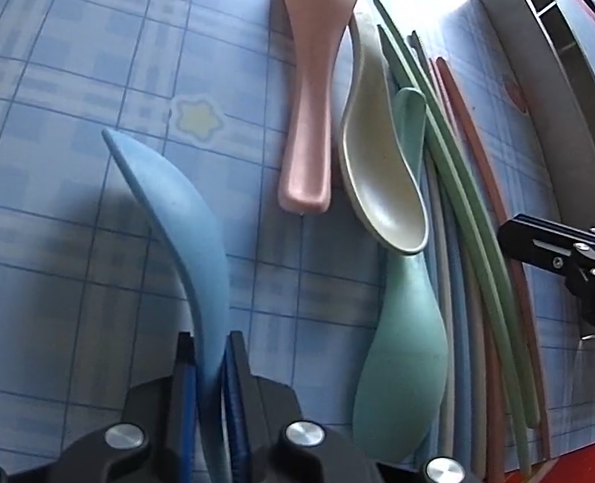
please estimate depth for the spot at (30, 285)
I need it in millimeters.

Roughly 108 millimeters.

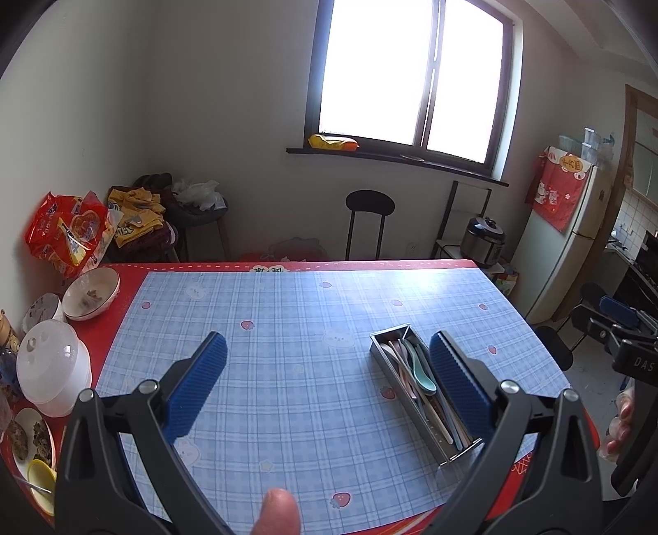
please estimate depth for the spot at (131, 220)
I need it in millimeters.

Roughly 716 millimeters.

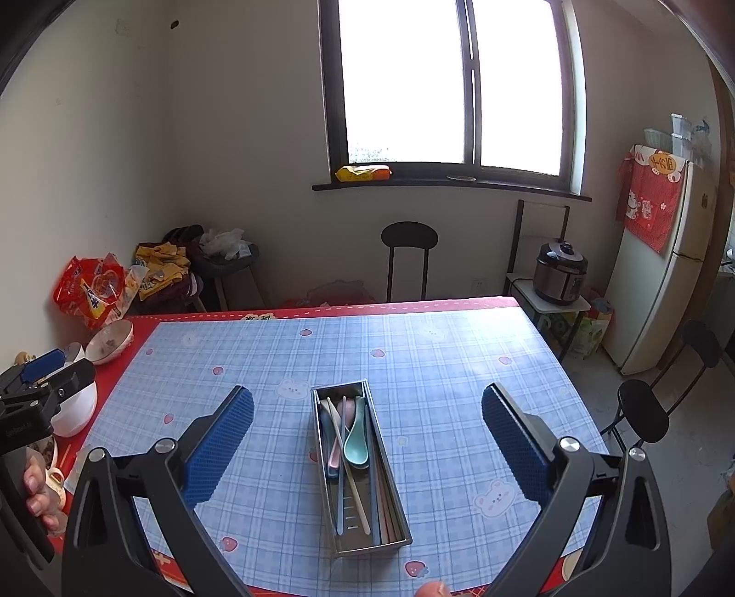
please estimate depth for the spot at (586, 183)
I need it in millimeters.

Roughly 1164 millimeters.

